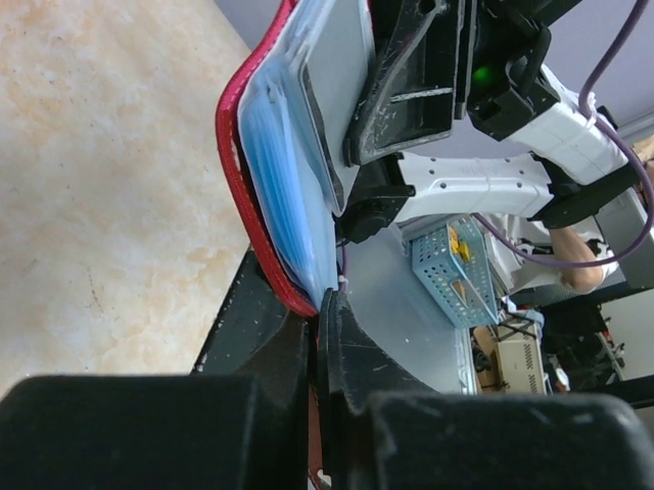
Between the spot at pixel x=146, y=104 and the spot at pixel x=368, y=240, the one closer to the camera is the spot at pixel x=146, y=104.
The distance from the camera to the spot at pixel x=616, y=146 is 0.457 metres.
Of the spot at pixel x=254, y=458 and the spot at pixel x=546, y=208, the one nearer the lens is the spot at pixel x=254, y=458.
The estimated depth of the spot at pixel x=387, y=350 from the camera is 0.624 metres.
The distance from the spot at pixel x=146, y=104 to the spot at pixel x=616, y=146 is 0.477 metres.
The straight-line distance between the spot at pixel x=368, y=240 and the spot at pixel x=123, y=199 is 0.440 metres.
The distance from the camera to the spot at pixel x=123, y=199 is 0.354 metres.
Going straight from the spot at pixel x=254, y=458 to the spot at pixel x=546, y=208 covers 0.557 metres.
